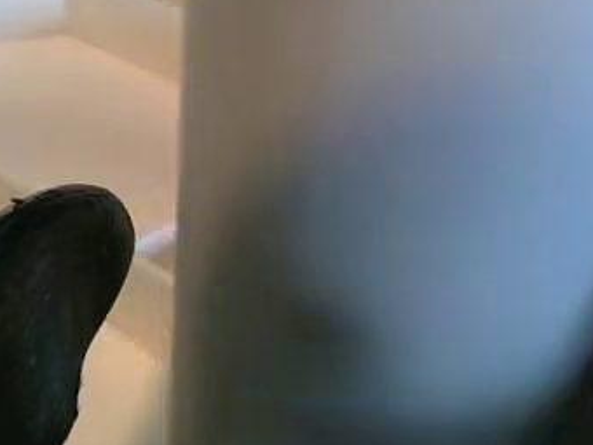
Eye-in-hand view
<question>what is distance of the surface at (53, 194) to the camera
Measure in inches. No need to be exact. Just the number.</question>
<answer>3</answer>
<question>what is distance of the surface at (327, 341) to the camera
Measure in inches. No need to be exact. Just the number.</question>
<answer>3</answer>
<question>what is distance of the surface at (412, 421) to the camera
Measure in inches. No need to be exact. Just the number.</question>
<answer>3</answer>
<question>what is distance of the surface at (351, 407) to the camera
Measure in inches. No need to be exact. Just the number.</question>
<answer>3</answer>
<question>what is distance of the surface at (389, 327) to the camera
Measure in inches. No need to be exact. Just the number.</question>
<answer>3</answer>
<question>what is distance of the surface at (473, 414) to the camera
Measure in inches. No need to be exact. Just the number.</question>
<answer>3</answer>
